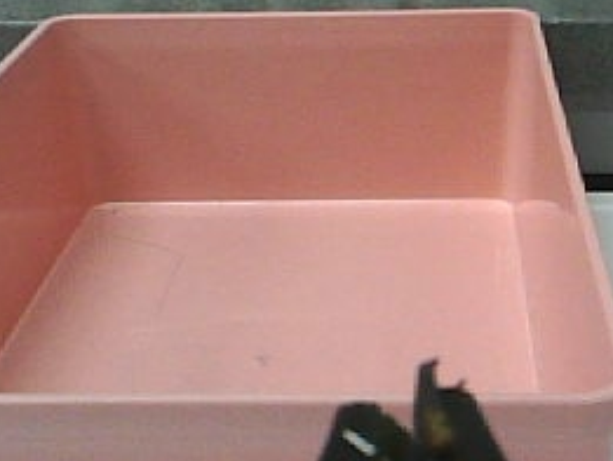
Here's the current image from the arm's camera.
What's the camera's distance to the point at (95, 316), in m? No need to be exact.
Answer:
0.51
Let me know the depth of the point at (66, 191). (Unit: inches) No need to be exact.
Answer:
23
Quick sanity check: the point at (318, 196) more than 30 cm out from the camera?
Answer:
yes
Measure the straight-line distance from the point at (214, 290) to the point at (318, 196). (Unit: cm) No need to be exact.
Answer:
9
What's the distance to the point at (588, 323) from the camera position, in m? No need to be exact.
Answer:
0.33
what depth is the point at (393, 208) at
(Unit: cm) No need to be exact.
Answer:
58
